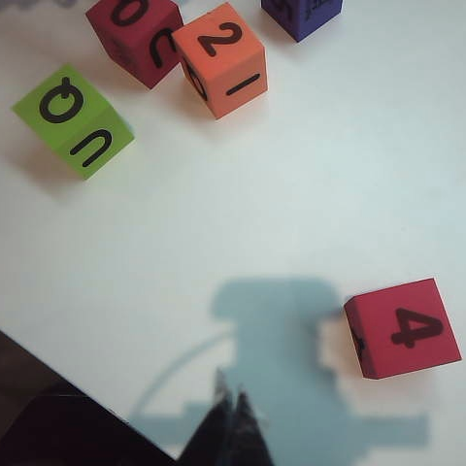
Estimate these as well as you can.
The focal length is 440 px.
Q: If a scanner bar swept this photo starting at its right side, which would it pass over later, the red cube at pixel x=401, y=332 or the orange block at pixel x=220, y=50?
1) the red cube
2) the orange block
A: 2
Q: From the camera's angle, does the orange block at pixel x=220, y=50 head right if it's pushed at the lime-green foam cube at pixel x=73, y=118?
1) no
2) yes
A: 1
